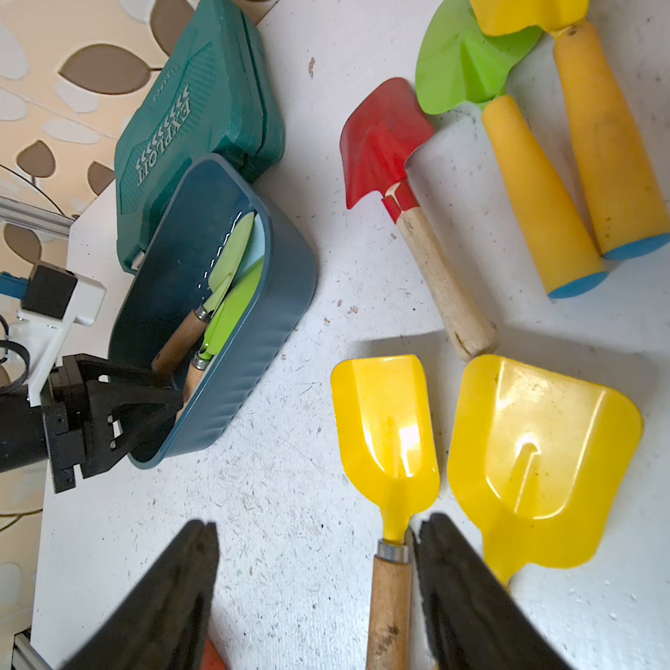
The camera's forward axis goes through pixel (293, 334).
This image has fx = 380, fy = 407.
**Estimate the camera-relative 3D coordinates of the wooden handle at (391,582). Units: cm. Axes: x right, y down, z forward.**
(4.7, 13.4, 21.1)

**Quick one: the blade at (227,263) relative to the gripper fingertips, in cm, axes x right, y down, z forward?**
(-7.3, -10.4, 24.2)

